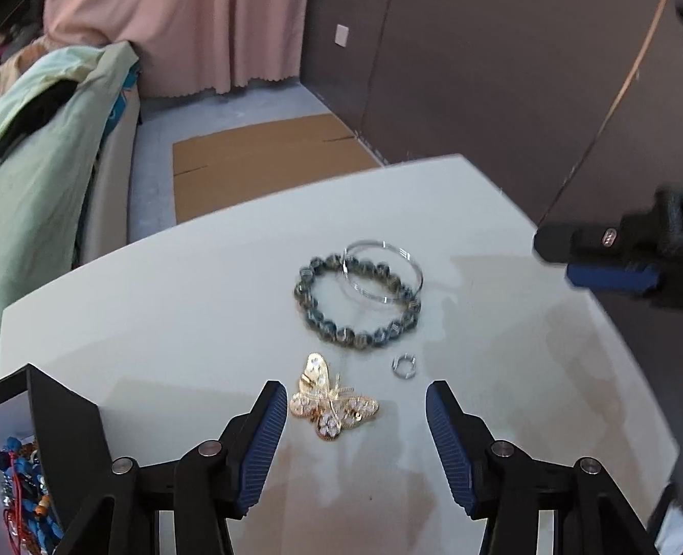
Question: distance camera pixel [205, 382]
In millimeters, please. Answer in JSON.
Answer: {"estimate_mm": 138}

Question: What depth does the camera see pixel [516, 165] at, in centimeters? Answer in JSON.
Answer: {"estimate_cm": 56.0}

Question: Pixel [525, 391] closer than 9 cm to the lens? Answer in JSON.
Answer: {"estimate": false}

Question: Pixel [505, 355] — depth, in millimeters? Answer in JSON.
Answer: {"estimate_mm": 165}

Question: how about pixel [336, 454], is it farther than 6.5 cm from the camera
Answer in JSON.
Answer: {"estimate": true}

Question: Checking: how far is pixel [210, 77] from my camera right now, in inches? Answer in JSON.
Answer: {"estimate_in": 45.5}

